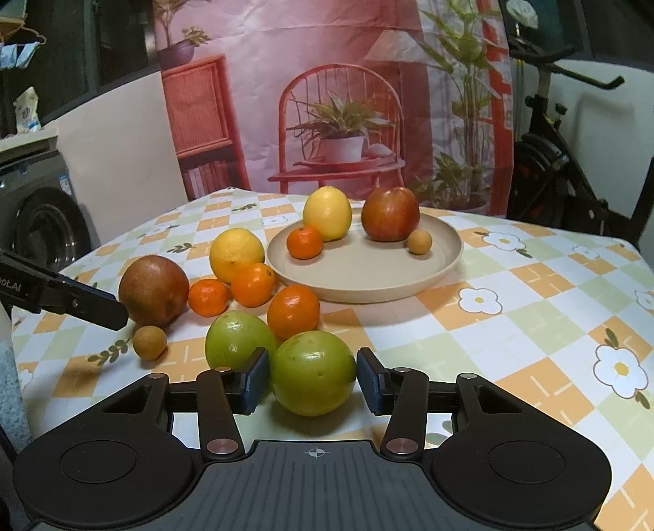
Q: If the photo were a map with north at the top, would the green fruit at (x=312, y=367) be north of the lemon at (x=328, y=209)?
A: no
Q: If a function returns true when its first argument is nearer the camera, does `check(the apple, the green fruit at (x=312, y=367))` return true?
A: no
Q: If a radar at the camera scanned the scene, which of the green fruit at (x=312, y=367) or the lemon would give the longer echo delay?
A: the lemon
